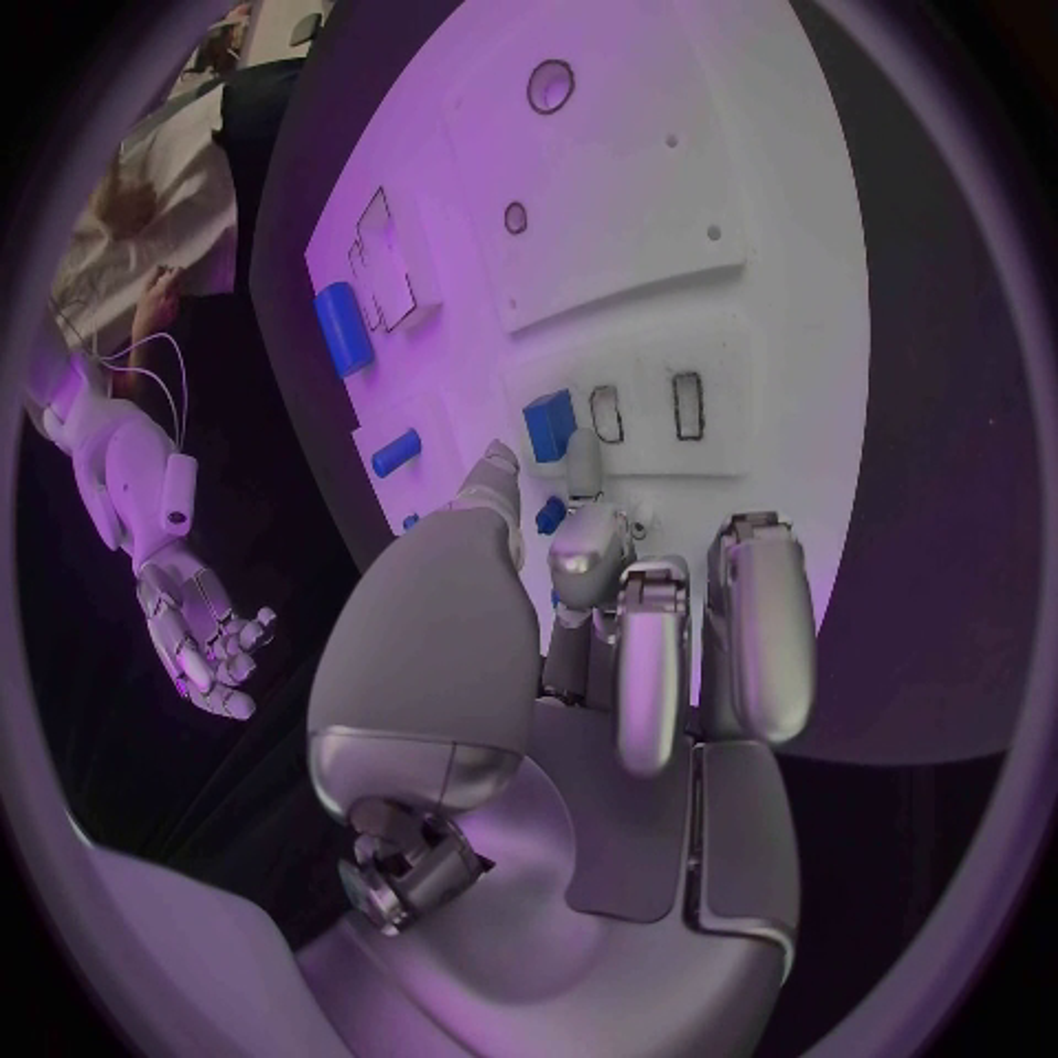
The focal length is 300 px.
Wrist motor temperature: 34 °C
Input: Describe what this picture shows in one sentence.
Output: A robot hand reaches over a white table holding blue pieces and pale boards with outlined holes, while another robot arm and part of a person are visible on the left.
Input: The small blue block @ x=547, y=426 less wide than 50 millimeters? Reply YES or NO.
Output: YES
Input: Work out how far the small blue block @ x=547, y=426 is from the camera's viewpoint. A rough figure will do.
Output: Maybe 128 millimeters.
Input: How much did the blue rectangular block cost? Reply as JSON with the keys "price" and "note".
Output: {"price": null, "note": "The price can't be told from the photo."}
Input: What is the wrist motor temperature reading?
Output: The wrist motor temperature is 34 °C.
